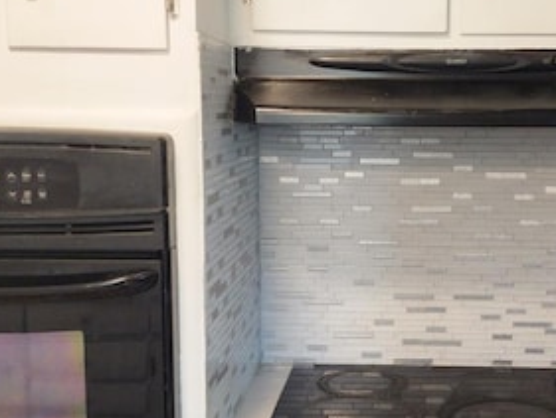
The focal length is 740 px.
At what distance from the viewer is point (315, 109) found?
1.54 metres

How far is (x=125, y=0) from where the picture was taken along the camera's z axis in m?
1.35

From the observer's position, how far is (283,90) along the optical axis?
156 cm

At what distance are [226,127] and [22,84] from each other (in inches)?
15.7

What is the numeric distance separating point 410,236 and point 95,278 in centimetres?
82

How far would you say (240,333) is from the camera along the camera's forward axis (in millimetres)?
1721

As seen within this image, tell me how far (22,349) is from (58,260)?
18 centimetres

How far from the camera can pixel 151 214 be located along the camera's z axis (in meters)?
1.35

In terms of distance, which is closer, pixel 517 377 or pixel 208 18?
pixel 208 18

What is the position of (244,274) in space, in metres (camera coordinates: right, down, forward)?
(-0.07, 0.15, 1.76)

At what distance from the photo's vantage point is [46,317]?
4.57 feet

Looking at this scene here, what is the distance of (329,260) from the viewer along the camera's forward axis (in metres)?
1.89

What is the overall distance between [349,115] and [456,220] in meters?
0.49

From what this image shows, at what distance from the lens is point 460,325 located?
186 cm

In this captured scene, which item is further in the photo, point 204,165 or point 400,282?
point 400,282

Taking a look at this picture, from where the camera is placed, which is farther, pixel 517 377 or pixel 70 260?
pixel 517 377

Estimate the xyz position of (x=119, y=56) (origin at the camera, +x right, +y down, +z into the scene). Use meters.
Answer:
(-0.27, -0.27, 1.37)

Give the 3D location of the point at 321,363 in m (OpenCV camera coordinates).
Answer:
(0.12, 0.40, 1.92)

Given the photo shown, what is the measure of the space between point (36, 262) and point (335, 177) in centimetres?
77

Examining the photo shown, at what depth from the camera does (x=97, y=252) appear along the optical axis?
4.49 ft

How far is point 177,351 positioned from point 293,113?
522 mm
